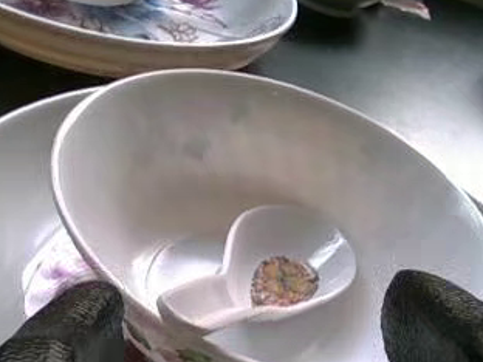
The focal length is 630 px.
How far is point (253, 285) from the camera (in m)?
0.212
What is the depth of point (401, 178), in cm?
22.2
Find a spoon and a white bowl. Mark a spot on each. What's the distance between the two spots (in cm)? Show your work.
Spoon: pixel (288, 260), depth ≈ 22.3 cm
White bowl: pixel (164, 155), depth ≈ 22.1 cm
Gap in the image plane ≈ 5.7 cm
Depth gap = 22.3 - 22.1 = 0.2 cm
Straight-line distance = sqrt(gap in the image plane^2 + depth gap^2) = sqrt(5.7^2 + 0.2^2) = 5.7 cm
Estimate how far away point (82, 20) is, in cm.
34.8
